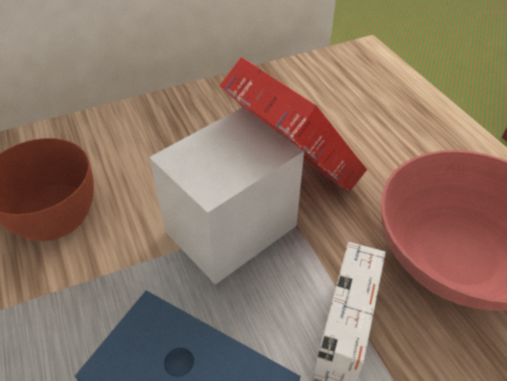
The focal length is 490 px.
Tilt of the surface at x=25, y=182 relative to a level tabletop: 67 degrees
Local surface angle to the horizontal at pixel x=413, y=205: 46 degrees
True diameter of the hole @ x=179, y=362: 24 mm
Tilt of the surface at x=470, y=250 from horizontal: 0 degrees
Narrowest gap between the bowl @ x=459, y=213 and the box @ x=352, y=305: 9 mm
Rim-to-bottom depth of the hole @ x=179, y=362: 8 mm
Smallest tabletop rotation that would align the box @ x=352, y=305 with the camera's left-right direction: 71 degrees
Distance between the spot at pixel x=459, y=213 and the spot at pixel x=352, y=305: 193 mm
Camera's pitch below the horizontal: 47 degrees
